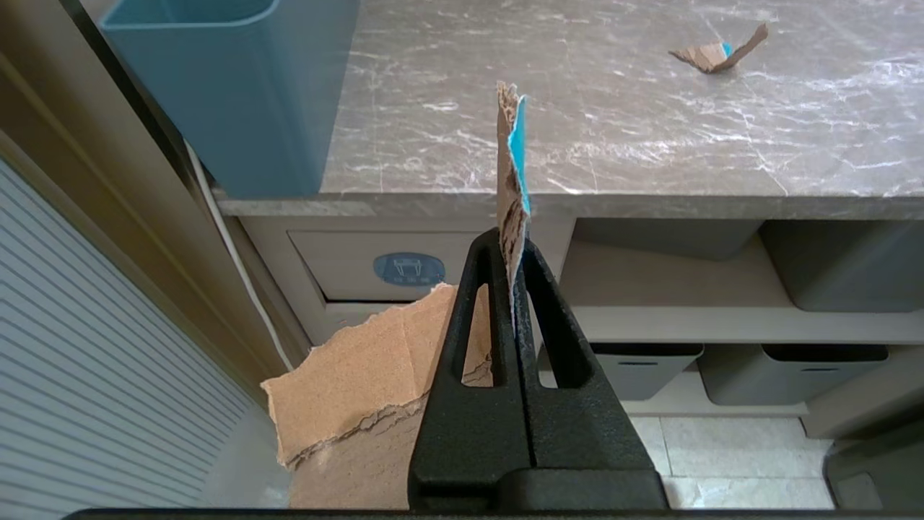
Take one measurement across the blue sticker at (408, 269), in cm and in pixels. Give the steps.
Actual size ≈ 10.0 cm
Edges: (373, 269), (444, 269)
Size in the image = 444 − 373 = 71 px
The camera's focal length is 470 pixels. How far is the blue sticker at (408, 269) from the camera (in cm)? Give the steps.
Depth = focal length × actual size ÷ size in the image = 470 × 10.0 ÷ 71 = 66.2 cm
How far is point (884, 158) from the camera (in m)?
0.502
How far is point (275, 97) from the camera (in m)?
0.369
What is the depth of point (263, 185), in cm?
45.3
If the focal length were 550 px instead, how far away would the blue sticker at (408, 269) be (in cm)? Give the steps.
Depth = focal length × actual size ÷ size in the image = 550 × 10.0 ÷ 71 = 77.5 cm
